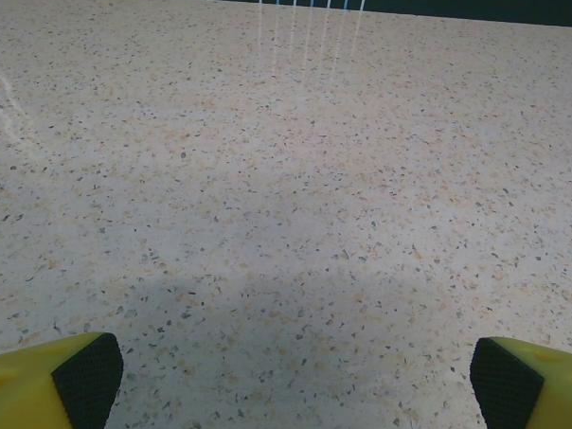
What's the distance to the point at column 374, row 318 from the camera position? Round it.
18cm.

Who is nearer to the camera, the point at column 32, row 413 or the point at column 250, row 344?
The point at column 32, row 413.

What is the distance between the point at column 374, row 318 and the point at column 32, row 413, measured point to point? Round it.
14cm.

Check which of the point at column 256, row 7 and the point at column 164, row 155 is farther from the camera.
The point at column 256, row 7.

